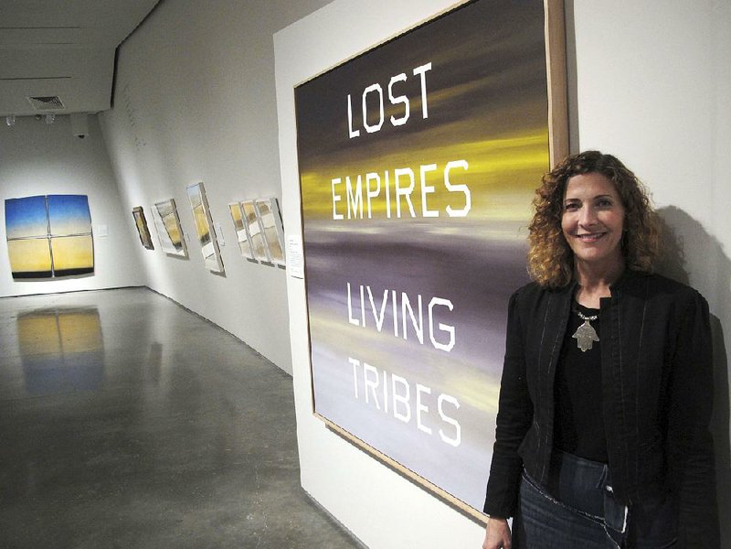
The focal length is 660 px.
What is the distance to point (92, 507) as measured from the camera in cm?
464

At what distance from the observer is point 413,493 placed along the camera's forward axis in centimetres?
321

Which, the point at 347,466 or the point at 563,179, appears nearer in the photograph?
the point at 563,179

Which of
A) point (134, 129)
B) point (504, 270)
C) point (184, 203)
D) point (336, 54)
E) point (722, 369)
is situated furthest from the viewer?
point (134, 129)

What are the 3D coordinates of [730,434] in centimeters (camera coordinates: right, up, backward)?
(99, -43, -180)

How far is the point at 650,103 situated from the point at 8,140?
2022cm

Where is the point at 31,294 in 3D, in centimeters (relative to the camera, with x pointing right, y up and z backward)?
(-972, -57, -1923)

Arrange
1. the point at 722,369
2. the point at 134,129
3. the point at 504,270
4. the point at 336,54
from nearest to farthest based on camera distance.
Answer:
1. the point at 722,369
2. the point at 504,270
3. the point at 336,54
4. the point at 134,129

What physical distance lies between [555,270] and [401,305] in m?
1.20

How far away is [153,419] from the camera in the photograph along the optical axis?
657 centimetres

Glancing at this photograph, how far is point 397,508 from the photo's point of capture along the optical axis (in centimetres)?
336

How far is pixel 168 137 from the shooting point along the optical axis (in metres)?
11.7

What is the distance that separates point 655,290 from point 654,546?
669 mm

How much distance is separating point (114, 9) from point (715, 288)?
11499mm

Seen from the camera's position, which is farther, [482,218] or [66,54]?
[66,54]

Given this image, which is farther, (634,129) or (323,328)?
(323,328)

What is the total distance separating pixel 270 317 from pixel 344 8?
5.50 m

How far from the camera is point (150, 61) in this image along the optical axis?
11.8 meters

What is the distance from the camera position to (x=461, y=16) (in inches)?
96.3

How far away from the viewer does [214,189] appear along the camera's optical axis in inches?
384

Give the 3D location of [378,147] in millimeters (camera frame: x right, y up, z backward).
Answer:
(61, 581, -3035)

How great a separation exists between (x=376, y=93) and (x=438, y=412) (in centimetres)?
145

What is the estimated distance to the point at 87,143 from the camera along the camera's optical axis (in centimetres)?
1953
